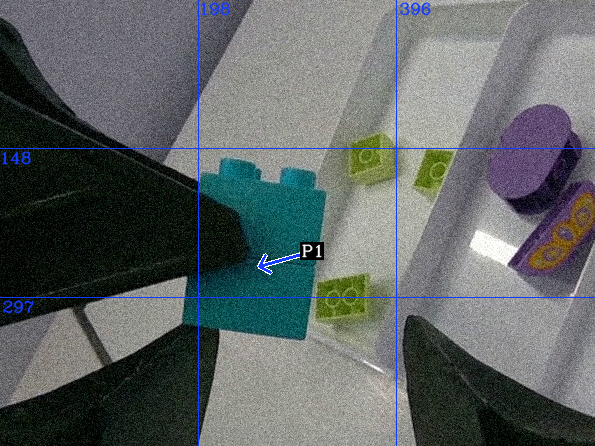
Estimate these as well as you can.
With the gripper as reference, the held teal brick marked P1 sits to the left.
